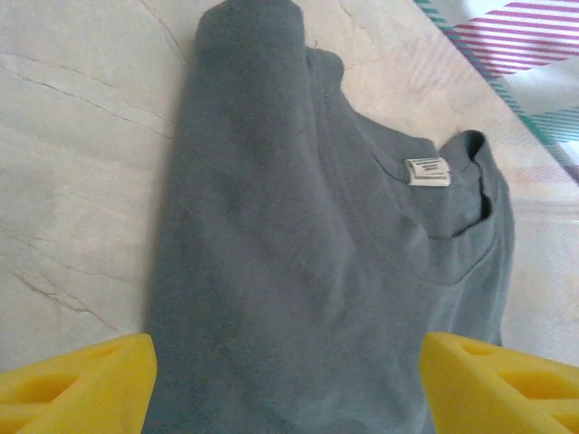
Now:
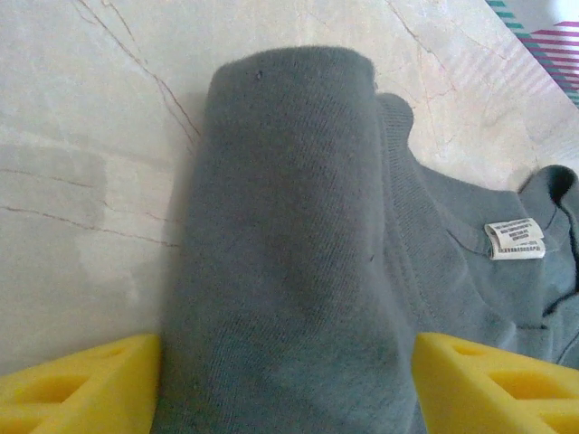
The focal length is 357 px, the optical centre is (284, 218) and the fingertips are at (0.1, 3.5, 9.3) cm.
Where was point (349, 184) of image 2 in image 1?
[285, 79]
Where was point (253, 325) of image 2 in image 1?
[224, 176]
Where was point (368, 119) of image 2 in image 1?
[297, 41]
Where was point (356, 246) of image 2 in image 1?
[290, 119]
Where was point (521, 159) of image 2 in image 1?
[443, 123]
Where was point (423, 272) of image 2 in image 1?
[350, 176]
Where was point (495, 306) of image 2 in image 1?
[408, 213]
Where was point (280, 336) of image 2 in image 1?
[241, 182]
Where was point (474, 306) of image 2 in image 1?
[391, 209]
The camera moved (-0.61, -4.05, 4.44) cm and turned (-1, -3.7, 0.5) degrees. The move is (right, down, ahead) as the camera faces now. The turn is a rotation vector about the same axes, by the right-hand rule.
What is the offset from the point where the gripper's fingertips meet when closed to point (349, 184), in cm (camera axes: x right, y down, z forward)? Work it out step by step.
Same point in image 1: (285, 79)
Lens distortion: small
With the camera's turn undone = (285, 79) rotated by (1, 3.7, -0.5) degrees = (307, 71)
Disparity in y = 71 - 184 = -113 px
Pixels from centre = 71 - 218 = -147 px
Depth = (focal length * move down - pixels from centre * move ahead) / disparity = (357 * (-4.05) - (-147) * 4.44) / (-113) = (-1445.85 - (-652.68)) / (-113) = -793.17 / (-113) = 7.0 cm
Right of the camera = (x - centre x) * depth / focal length = (349 - 284) * 7.0 / 357 = 1.3 cm
Down from the camera = (y - centre y) * depth / focal length = (184 - 218) * 7.0 / 357 = -0.7 cm
From the fingertips = (right, down, depth) - fingertips = (1.3, -0.7, 7.0) - (0.1, 3.5, 9.3) = (1.2, -4.2, -2.3) cm
Between the fingers? no
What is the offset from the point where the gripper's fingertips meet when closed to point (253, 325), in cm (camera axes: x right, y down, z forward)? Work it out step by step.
Same point in image 1: (224, 176)
Lens distortion: small
With the camera's turn undone = (224, 176) rotated by (1, 3.7, -0.5) degrees = (247, 170)
Disparity in y = 170 - 325 = -155 px
Pixels from centre = 170 - 218 = -48 px
Depth = (focal length * move down - pixels from centre * move ahead) / disparity = (357 * (-4.05) - (-48) * 4.44) / (-155) = (-1445.85 - (-213.12)) / (-155) = -1232.73 / (-155) = 8.0 cm
Right of the camera = (x - centre x) * depth / focal length = (253 - 284) * 8.0 / 357 = -0.7 cm
Down from the camera = (y - centre y) * depth / focal length = (325 - 218) * 8.0 / 357 = 2.4 cm
From the fingertips = (right, down, depth) - fingertips = (-0.7, 2.4, 8.0) - (0.1, 3.5, 9.3) = (-0.8, -1.1, -1.3) cm
Between the fingers? maybe
